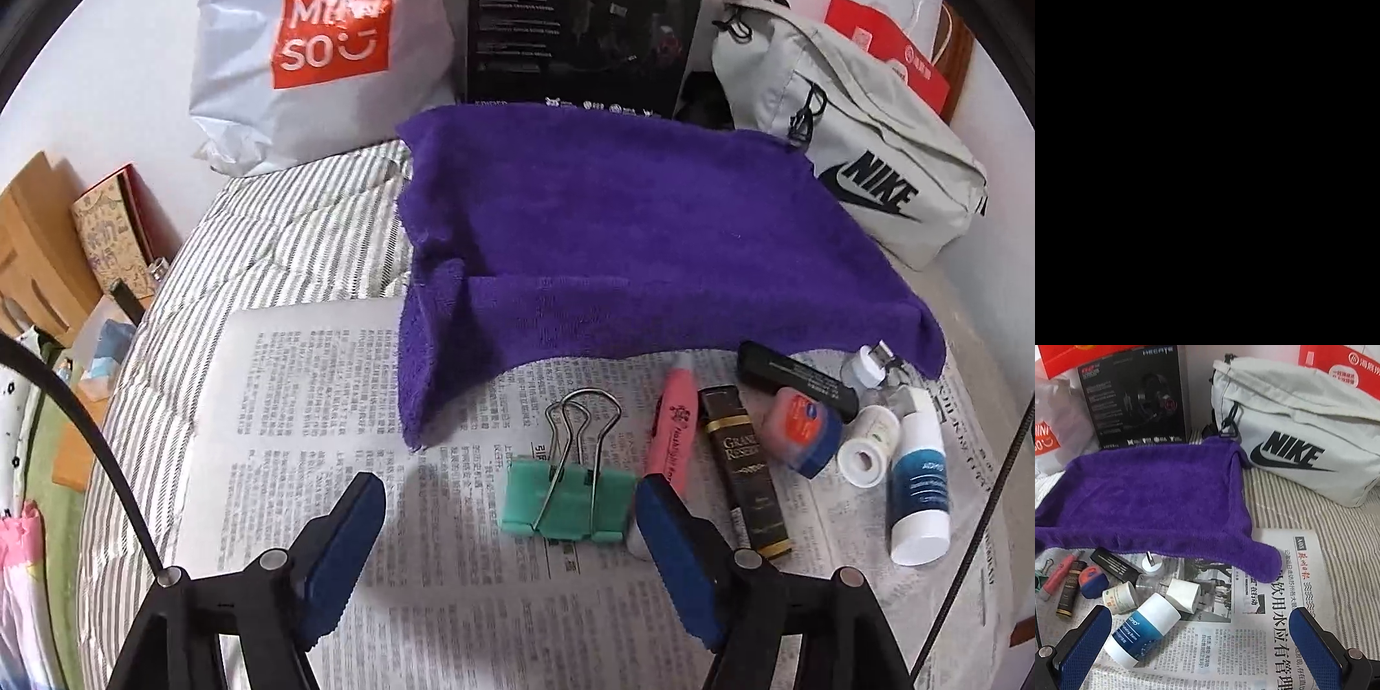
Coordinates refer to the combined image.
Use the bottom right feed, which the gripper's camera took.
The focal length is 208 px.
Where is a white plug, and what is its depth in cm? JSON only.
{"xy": [1184, 593], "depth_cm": 19.6}
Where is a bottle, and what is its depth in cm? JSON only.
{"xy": [1145, 628], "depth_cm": 16.8}
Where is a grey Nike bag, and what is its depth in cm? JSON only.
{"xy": [1314, 435], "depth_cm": 23.6}
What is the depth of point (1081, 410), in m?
0.326
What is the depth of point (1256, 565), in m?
0.213
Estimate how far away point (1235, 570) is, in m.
0.234
